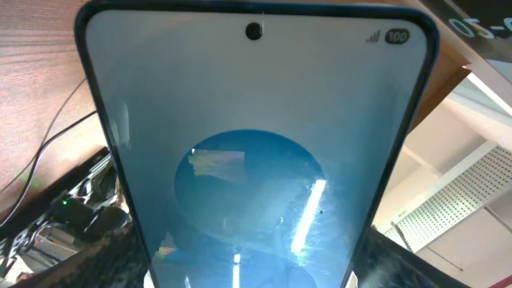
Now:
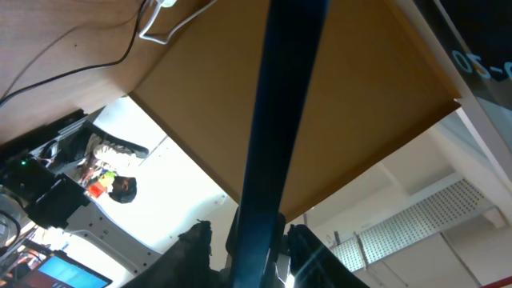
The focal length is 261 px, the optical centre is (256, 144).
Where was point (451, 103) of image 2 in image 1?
[461, 71]
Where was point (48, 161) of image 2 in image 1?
[85, 198]
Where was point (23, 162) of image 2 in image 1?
[64, 202]
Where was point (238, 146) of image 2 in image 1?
hidden
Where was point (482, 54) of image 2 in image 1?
[479, 17]
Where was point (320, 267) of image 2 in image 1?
on the gripper
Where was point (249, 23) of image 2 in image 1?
hidden
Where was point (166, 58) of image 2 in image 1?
hidden
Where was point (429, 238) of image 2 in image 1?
[473, 214]
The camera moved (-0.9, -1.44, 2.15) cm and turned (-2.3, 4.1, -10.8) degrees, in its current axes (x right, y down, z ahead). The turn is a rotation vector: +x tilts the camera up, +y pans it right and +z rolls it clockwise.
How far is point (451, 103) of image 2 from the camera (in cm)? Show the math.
Match in image 1: (461, 71)
Lens distortion: small
Corrected for the turn = (461, 71) rotated by (2.3, -4.1, 10.8) degrees = (444, 100)
Shift in x = 444 - 451 = -7 px, too small to triangulate
Depth by eye ≈ 88.6 cm
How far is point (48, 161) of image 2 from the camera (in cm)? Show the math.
Match in image 1: (85, 198)
Lens distortion: small
Corrected for the turn = (85, 198) rotated by (2.3, -4.1, 10.8) degrees = (51, 154)
Shift in y = 154 - 161 = -7 px, too small to triangulate
Depth by eye ≈ 53.0 cm
